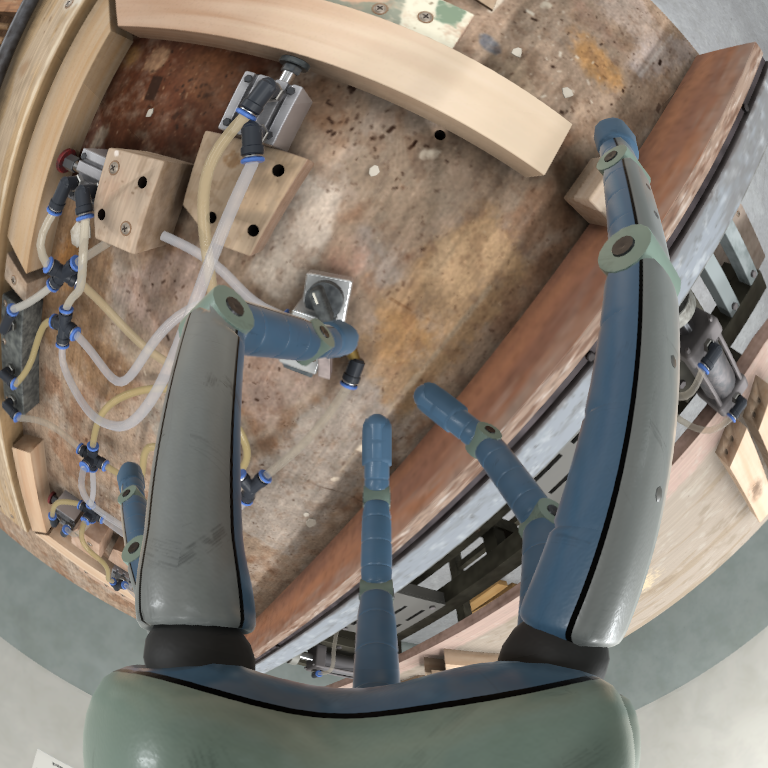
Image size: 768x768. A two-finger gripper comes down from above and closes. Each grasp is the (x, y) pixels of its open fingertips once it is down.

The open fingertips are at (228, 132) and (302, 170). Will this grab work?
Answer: Yes

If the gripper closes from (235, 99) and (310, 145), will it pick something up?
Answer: Yes

